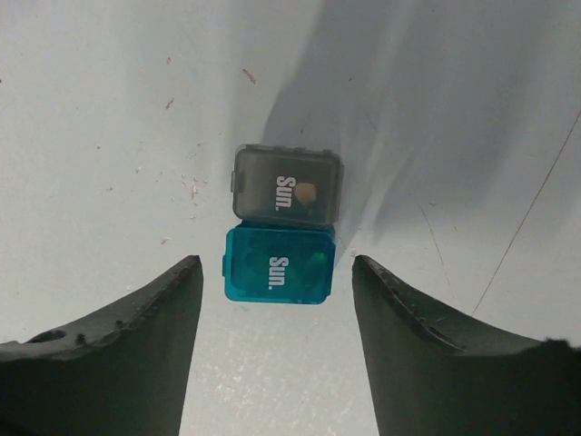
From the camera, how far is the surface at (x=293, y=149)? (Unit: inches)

approx. 6 inches

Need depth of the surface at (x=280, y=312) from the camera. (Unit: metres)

approx. 0.18 metres

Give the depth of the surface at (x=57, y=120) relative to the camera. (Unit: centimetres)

approx. 18 centimetres

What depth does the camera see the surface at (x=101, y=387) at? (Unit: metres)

approx. 0.06 metres

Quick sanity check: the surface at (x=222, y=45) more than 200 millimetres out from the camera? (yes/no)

no

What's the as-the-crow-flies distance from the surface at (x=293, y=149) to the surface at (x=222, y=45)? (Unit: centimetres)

approx. 5 centimetres

